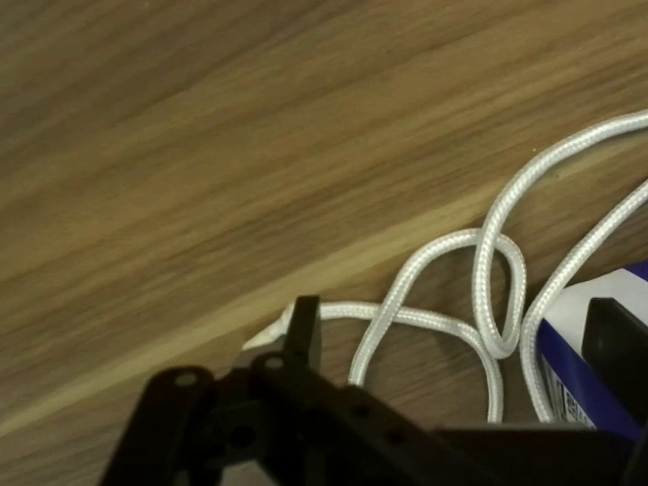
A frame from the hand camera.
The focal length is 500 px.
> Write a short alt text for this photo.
A looped white cord on a wooden surface, seen past dark gripper parts.
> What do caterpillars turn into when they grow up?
Caterpillars turn into butterflies or moths.
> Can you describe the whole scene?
A brown wood-grain surface fills most of the view, with its upper left area empty. A white braided cord curls in from the right, near a partly hidden blue and white item. Dark gripper parts cover much of the bottom edge.
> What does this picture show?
It shows a white braided cord lying in loops on a wood-grain surface, with a blue and white item and a black gripper at the edges.
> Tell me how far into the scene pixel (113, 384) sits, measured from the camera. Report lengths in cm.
21.8 centimeters
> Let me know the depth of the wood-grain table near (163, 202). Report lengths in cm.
19.0 centimeters
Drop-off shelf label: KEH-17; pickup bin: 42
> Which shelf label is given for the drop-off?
KEH-17
